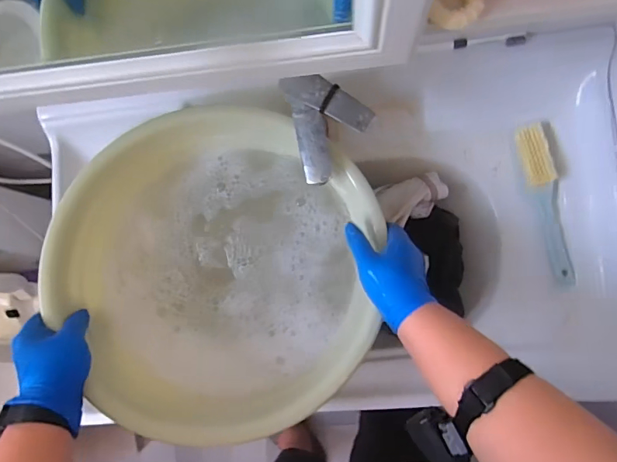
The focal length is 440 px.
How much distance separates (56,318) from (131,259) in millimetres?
126

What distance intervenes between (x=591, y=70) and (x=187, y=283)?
64.5 centimetres

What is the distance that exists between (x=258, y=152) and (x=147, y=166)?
16.0 cm

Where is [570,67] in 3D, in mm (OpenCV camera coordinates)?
(366, -229, 632)

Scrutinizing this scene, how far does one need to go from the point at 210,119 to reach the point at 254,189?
4.74 inches

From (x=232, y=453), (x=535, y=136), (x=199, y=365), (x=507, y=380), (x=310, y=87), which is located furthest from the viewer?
(x=232, y=453)

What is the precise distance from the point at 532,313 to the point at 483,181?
0.698ft

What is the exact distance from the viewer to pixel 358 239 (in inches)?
21.41

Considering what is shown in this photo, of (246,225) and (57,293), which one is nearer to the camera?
(57,293)

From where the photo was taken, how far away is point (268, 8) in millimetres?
679

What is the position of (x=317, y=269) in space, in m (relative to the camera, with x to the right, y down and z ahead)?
(0.011, 0.053, 0.616)

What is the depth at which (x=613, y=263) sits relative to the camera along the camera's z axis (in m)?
0.630

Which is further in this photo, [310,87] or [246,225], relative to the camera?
[246,225]

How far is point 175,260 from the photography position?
0.631 m

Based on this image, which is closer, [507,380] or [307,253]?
[507,380]

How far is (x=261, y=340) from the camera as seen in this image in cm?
59.9

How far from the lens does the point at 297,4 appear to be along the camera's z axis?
67.1 cm

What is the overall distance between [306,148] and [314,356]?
0.276 metres

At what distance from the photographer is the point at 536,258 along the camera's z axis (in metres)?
0.676

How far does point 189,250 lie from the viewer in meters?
0.634

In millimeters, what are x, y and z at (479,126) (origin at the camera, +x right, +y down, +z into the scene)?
(261, -160, 687)

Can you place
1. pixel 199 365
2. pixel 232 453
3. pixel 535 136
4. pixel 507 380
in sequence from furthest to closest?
pixel 232 453
pixel 535 136
pixel 199 365
pixel 507 380

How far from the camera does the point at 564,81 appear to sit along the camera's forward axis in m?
0.643
